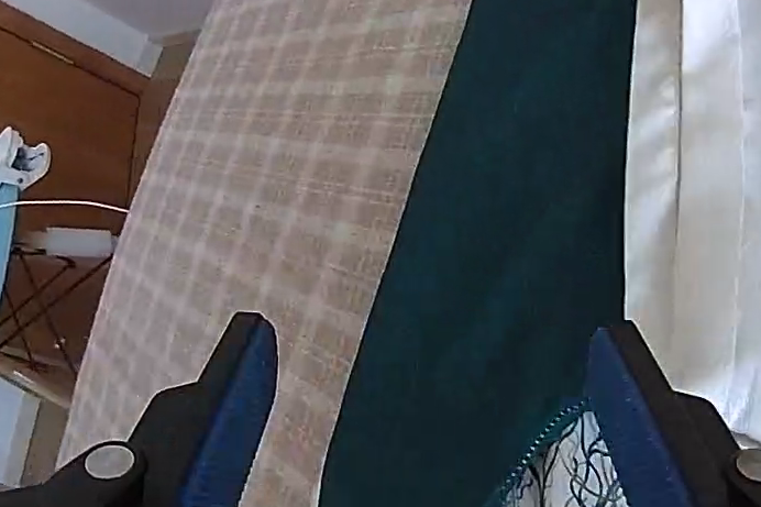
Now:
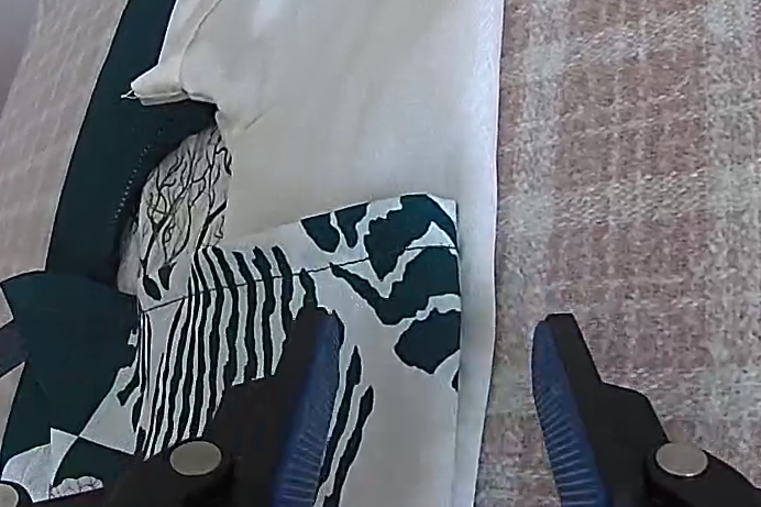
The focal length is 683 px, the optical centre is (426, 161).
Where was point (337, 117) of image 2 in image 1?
out of view
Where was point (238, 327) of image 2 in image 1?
out of view
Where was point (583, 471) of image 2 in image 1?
on the gripper
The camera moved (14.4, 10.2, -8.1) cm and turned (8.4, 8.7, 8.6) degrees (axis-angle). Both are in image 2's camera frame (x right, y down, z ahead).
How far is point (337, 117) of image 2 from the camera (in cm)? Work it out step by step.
Same point in image 1: out of view, so can't triangulate
Depth by eye ≈ 20.8 cm
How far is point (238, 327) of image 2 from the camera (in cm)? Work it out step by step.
Same point in image 1: out of view, so can't triangulate
Depth by eye ≈ 18.7 cm
